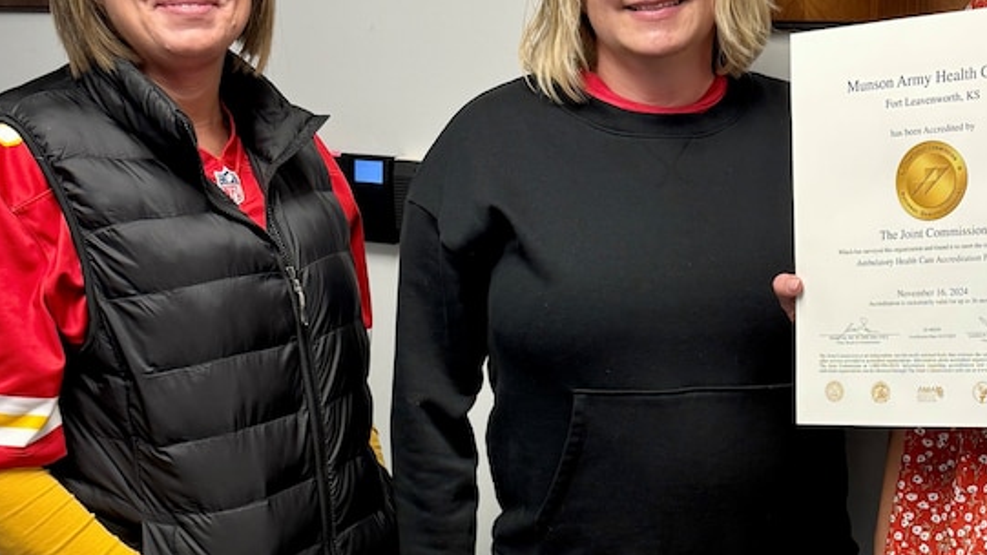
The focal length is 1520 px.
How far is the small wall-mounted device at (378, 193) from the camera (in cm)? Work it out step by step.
Endpoints: (378, 154), (378, 245)
Physical size ≈ 13.1 cm
Apparent size = 245 - 154 = 91 px
Distance from the camera = focal length * physical size / apparent size = 1520 * 13.1 / 91 = 218.8 cm
